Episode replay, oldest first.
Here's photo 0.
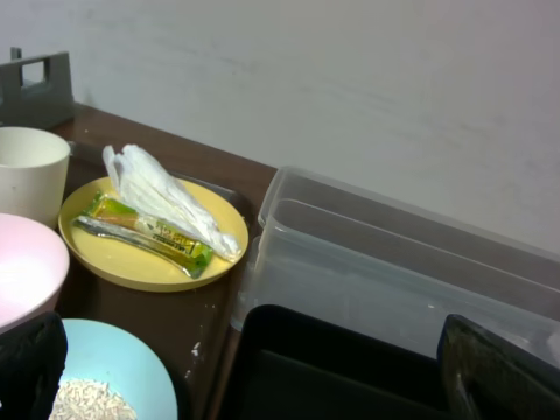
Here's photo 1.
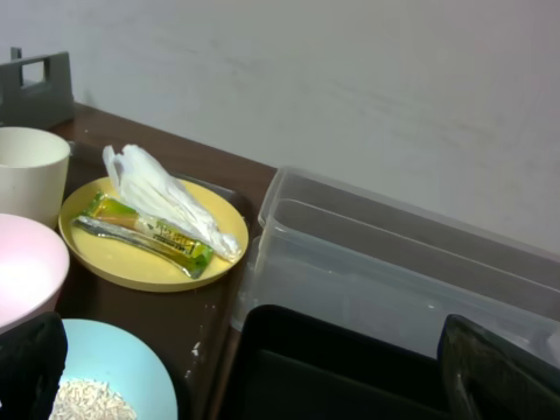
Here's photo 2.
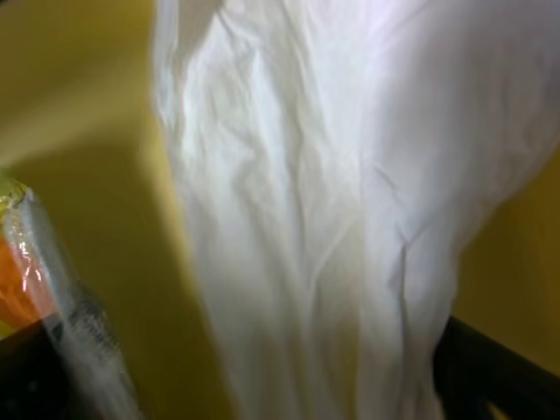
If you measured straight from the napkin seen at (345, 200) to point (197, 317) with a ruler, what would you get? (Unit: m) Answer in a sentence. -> The napkin seen at (345, 200) and point (197, 317) sit about 0.052m from each other.
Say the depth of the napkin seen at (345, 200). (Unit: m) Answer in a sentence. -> In camera coordinates, the napkin seen at (345, 200) has a depth of 0.103m.
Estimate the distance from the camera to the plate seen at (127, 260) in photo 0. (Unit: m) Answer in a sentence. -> From the lens, the plate seen at (127, 260) in photo 0 is about 0.340m away.
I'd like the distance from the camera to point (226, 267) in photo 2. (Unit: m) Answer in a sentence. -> The z-distance from the camera to point (226, 267) in photo 2 is 0.102m.
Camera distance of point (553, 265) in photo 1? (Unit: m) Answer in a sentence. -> The camera is separated from point (553, 265) in photo 1 by 0.411m.
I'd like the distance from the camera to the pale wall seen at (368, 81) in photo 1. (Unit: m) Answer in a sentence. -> The camera is separated from the pale wall seen at (368, 81) in photo 1 by 0.544m.
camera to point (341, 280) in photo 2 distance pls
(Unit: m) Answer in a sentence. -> The distance between the lens and point (341, 280) in photo 2 is 0.103m.
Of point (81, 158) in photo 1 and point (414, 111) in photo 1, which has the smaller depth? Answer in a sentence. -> In the depth comparison of point (81, 158) in photo 1 and point (414, 111) in photo 1, the closer one is point (81, 158) in photo 1.
